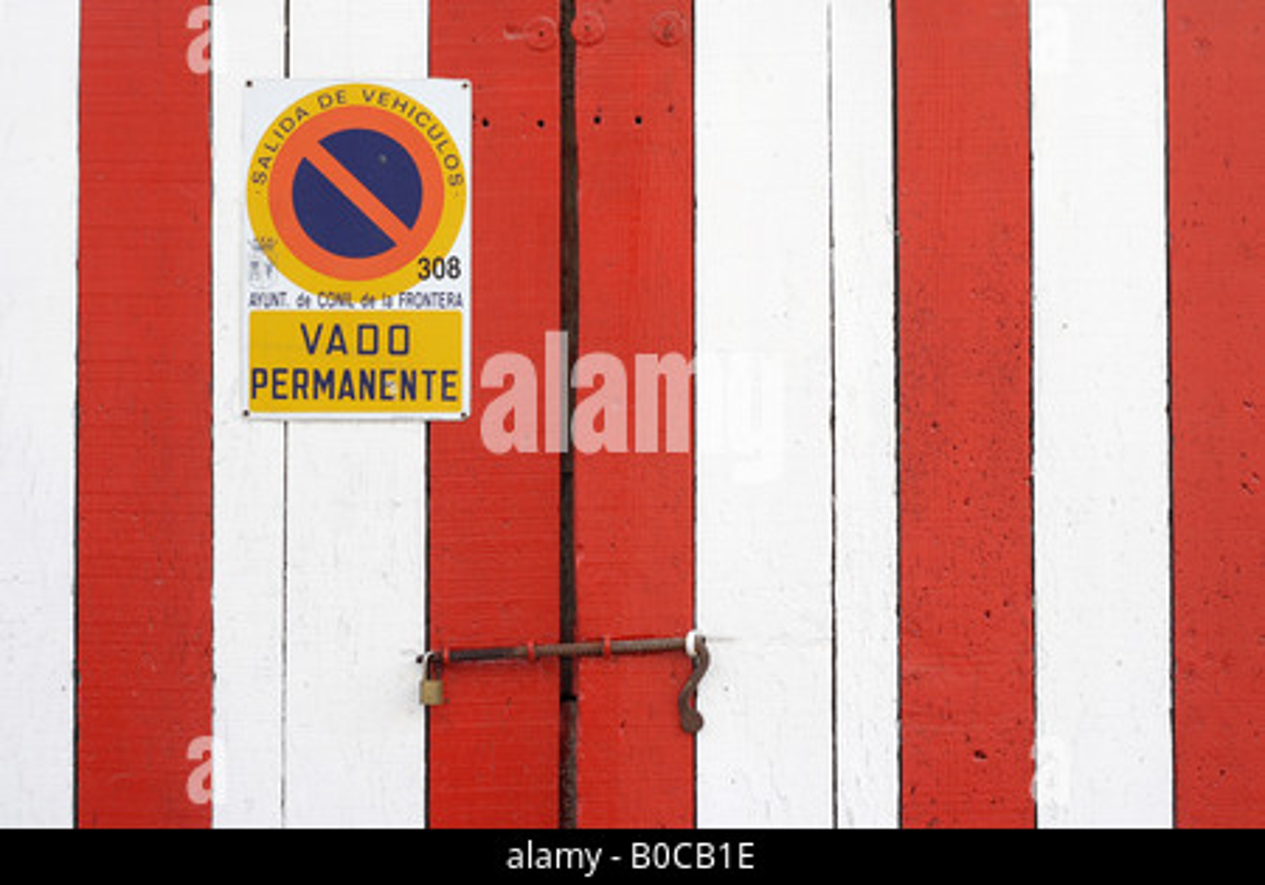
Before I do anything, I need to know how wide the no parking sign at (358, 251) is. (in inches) 11.6 inches.
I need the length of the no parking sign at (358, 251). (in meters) 0.440 meters.
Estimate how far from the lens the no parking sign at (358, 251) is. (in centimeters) 205.5 centimeters.
